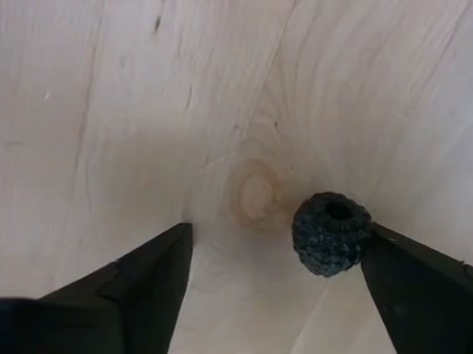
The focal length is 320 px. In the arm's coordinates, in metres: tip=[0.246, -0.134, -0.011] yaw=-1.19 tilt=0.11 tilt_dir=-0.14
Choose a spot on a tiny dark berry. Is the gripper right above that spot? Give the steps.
Tiny dark berry: at (333, 233)
Spot straight below the gripper: (266, 235)
Gap right in the picture ≈ 0.016 m
Gap up in the picture ≈ 0.009 m
Picture right, in the arm's axes = (cos(yaw), sin(yaw)) = (cos(-1.19), sin(-1.19)) = (0.372, -0.928)
Picture up, in the arm's axes = (-sin(yaw), cos(yaw)) = (0.928, 0.372)
Move = gap right * picture right + gap up * picture up = 0.016 * (0.372, -0.928) + 0.009 * (0.928, 0.372) = (0.014, -0.012) m
Goal = tip + move = (0.246, -0.134) + (0.014, -0.012) = (0.260, -0.146) m
Length of the move = sqrt(0.014^2 + (-0.012)^2) = 0.018 m
Lined up (within 0.02 m)? 0.018 < 0.02, so yes
